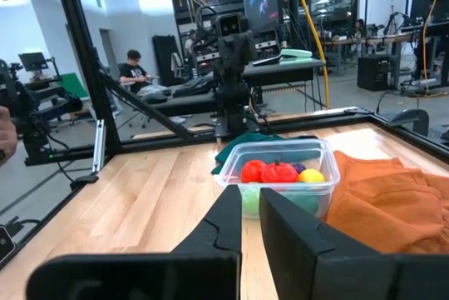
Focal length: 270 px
[request] How does the arm need to move the fingertips, in the gripper frame, to reach the orange cloth at (396, 207) (centimeters)?
[reply] Roughly 20cm to the right, 12cm down and 19cm forward.
